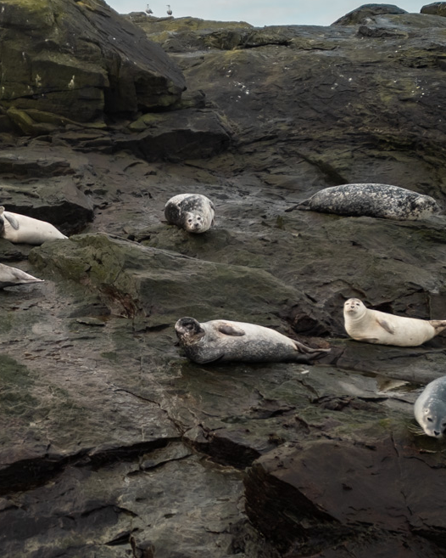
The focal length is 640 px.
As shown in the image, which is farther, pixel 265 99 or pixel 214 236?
pixel 265 99

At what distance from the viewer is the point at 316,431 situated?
451 cm

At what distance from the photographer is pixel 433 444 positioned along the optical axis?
412 cm

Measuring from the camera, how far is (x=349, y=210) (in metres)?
10.3

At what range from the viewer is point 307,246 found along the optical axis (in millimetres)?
8919

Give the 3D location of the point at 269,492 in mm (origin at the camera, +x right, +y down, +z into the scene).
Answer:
(274, 1266, 3836)

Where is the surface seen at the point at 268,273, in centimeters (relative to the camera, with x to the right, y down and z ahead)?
(55, -7, 779)

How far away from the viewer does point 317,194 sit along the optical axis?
10.6m

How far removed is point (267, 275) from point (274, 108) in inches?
357

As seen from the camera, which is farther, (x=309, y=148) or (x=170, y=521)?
(x=309, y=148)

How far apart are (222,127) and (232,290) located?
8121mm

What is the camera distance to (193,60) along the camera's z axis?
1810cm

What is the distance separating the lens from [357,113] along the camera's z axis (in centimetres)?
1498

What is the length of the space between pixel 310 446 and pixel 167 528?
39.8 inches

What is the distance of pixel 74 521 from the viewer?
3992 mm

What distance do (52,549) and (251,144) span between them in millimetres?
11946

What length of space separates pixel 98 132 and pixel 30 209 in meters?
4.15

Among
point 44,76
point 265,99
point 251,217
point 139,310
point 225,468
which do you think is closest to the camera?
point 225,468

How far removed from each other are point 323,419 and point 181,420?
1.09 m

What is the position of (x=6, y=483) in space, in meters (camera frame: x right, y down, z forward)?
(-1.42, 1.34, 4.19)

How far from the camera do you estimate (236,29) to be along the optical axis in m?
21.9

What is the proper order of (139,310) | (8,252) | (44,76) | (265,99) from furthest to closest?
(265,99) → (44,76) → (8,252) → (139,310)

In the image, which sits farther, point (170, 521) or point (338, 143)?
point (338, 143)
